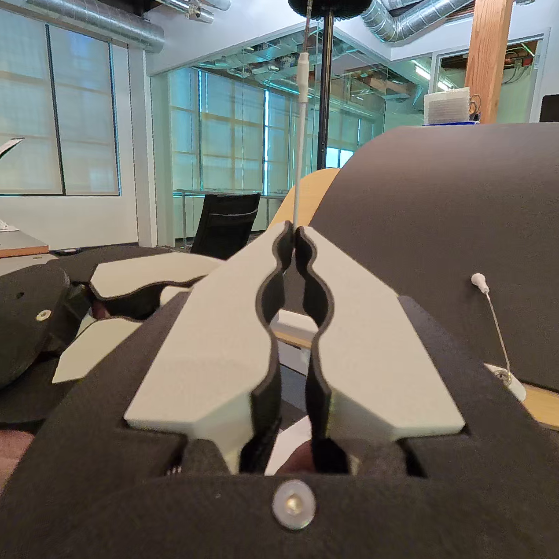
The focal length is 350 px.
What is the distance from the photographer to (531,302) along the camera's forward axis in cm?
26.7

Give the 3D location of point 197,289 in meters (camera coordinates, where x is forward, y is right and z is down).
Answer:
(0.097, -0.022, 0.002)

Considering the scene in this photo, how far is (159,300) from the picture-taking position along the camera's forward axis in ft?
0.595

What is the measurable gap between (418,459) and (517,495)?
15mm

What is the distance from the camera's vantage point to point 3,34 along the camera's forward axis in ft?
13.070

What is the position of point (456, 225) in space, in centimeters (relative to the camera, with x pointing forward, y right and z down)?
(33.5, 17.3, -5.5)

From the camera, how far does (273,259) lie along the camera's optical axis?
0.108 metres

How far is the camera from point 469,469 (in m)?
0.058

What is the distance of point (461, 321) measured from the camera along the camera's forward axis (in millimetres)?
279

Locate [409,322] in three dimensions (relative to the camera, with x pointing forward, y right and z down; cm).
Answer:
(8.6, 3.2, 1.0)

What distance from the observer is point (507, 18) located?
6.730 feet

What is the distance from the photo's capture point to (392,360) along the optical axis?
0.251 ft

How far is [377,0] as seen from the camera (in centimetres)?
286.3
